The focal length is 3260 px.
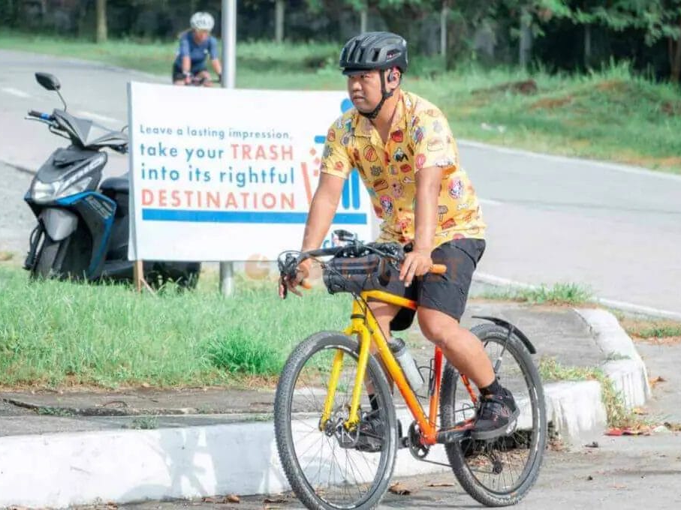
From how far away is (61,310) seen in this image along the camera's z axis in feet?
53.0

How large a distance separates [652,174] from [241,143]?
17.9m

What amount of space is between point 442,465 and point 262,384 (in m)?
3.11

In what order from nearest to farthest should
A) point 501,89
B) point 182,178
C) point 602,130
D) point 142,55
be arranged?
1. point 182,178
2. point 602,130
3. point 501,89
4. point 142,55

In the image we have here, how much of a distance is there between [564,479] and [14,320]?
358 centimetres

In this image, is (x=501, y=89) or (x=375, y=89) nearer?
(x=375, y=89)

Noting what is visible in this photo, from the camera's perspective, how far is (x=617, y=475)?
1319cm

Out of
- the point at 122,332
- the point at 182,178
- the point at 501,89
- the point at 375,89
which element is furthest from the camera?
the point at 501,89

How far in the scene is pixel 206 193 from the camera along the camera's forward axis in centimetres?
1963

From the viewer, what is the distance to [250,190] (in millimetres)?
19705

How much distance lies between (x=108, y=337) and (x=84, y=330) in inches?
5.7

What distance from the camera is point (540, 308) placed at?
20.6 meters

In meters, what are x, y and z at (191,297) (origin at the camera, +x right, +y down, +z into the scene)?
(-0.87, 0.25, 18.89)

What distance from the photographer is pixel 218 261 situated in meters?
19.9

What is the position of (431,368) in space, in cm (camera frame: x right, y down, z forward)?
(34, 43, 1235)

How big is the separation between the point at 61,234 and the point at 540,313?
9.86 feet

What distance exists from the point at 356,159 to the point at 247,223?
7919mm

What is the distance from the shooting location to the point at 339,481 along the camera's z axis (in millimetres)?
11688

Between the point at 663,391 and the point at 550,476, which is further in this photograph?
the point at 663,391

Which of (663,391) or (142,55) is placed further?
(142,55)

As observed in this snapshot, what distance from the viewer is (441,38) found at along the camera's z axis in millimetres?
71743

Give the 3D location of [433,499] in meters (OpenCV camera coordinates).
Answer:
(0.36, 0.94, 12.47)

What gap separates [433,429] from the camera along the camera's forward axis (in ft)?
39.3
